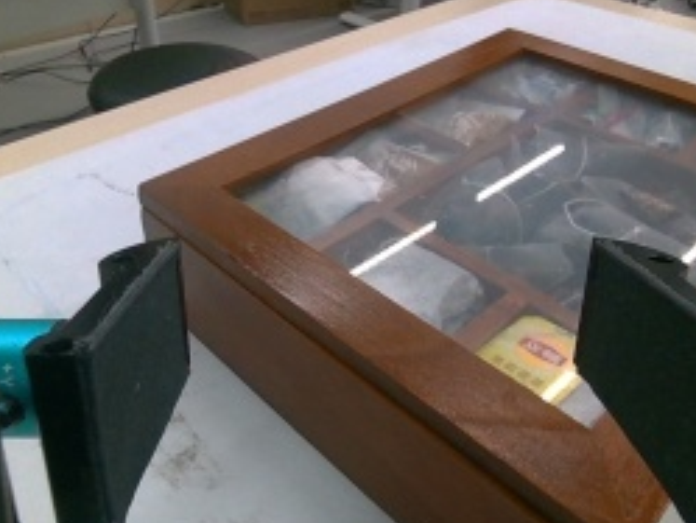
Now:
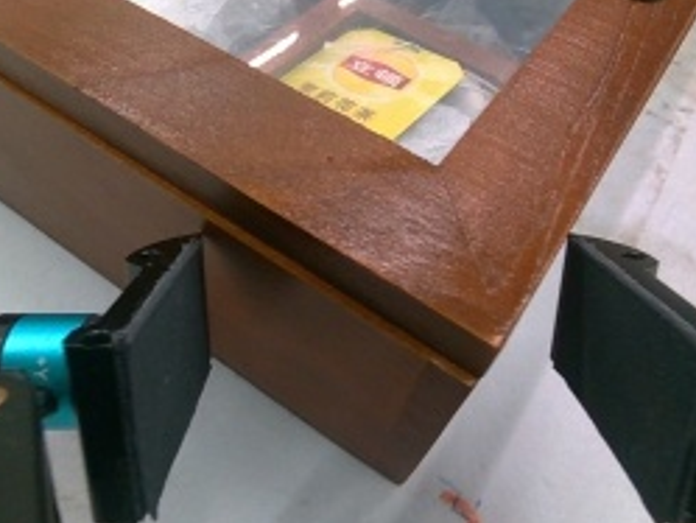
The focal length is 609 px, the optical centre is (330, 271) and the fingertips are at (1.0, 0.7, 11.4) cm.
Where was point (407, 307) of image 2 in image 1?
[571, 521]
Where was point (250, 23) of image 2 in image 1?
[458, 310]
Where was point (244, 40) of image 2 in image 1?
[454, 323]
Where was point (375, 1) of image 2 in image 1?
[541, 298]
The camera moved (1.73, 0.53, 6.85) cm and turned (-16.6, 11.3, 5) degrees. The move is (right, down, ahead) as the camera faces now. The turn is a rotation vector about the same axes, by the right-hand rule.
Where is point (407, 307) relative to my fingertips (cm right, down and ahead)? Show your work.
In image 1: (571, 521)
Lens distortion: small, but the shift is too small to rely on once the turn is undone
Estimated depth ≈ 8.2 cm
Right of the camera = (x - centre x) * depth / focal length = (407 - 330) * 8.2 / 609 = 1.0 cm
Down from the camera = (y - centre y) * depth / focal length = (307 - 271) * 8.2 / 609 = 0.5 cm
From the fingertips = (right, down, depth) - fingertips = (1.0, 0.5, 8.2) - (1.0, 0.7, 11.4) = (0.0, -0.2, -3.2) cm
Between the fingers? maybe
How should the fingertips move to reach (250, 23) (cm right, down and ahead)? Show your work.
In image 1: (458, 310)
Lens distortion: small
Without the rotation = (458, 310) rotated by (16.6, -11.3, -5) degrees = (332, 126)
Parallax in y = 126 - 23 = 103 px
Pixels from centre = 126 - 271 = -145 px
Depth = (focal length * move down - pixels from centre * move ahead) / parallax = (609 * 0.53 - (-145) * 6.85) / 103 = (322.77 - (-993.25)) / 103 = 1316.02 / 103 = 12.8 cm
Right of the camera = (x - centre x) * depth / focal length = (250 - 330) * 12.8 / 609 = -1.7 cm
Down from the camera = (y - centre y) * depth / focal length = (23 - 271) * 12.8 / 609 = -5.2 cm
From the fingertips = (right, down, depth) - fingertips = (-1.7, -5.2, 12.8) - (1.0, 0.7, 11.4) = (-2.7, -5.9, 1.4) cm
Between the fingers? no
